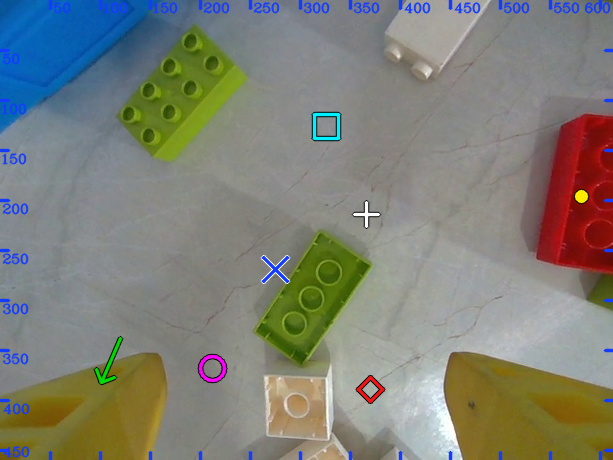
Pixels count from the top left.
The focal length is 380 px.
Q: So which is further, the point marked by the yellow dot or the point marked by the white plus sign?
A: The point marked by the white plus sign
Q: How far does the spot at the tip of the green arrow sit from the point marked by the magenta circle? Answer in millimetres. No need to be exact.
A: 147 millimeters
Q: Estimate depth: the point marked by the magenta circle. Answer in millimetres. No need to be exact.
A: 213 millimeters
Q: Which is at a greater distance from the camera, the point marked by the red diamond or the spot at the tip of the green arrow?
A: The point marked by the red diamond
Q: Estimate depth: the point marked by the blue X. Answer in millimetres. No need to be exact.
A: 204 millimeters
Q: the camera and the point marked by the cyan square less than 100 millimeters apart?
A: No
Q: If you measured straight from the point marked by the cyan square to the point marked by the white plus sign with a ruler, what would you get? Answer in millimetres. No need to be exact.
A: 50 millimeters
